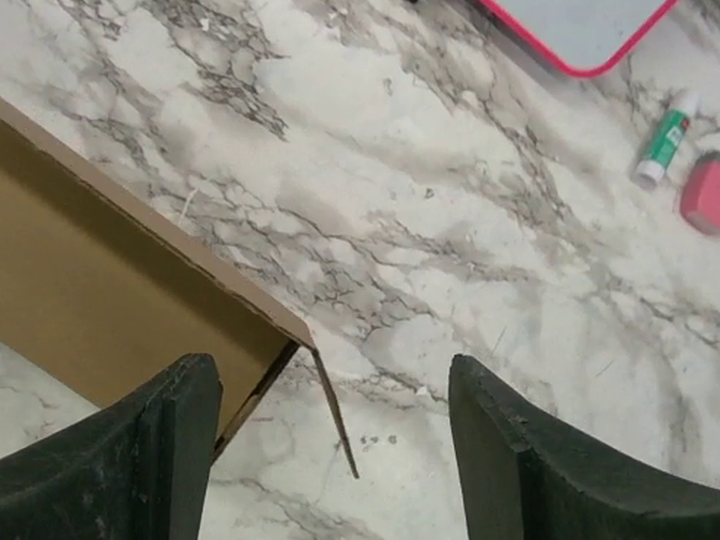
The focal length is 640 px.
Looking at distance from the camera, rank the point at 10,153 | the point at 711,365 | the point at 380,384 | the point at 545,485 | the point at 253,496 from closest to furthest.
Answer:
the point at 545,485 < the point at 10,153 < the point at 253,496 < the point at 380,384 < the point at 711,365

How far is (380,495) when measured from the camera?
1.313 feet

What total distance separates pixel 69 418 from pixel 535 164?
1.149ft

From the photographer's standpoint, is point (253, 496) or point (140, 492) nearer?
point (140, 492)

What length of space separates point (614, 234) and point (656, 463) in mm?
167

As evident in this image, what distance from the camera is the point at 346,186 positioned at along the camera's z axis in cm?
42.3

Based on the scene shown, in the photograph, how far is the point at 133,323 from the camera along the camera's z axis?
8.16 inches

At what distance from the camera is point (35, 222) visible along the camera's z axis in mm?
203

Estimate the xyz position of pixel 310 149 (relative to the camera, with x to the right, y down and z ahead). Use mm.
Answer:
(-33, -79, 421)

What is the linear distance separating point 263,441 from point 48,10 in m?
0.30

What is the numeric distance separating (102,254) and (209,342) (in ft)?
0.15

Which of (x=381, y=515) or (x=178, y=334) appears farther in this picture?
(x=381, y=515)

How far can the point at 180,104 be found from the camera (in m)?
0.41

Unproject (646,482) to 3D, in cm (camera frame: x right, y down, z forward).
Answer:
(3.3, 2.5, 7.3)

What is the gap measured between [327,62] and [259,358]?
277 millimetres

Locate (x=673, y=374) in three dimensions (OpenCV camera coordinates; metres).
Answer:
(0.230, 0.077, 0.462)

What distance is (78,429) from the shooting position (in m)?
0.10

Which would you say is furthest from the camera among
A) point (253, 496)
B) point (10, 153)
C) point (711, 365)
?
point (711, 365)

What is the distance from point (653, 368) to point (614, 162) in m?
0.15

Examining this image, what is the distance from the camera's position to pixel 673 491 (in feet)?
0.23

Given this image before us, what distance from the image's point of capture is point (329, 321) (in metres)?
0.41

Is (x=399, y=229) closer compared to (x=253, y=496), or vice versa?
(x=253, y=496)

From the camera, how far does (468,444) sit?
0.12 m
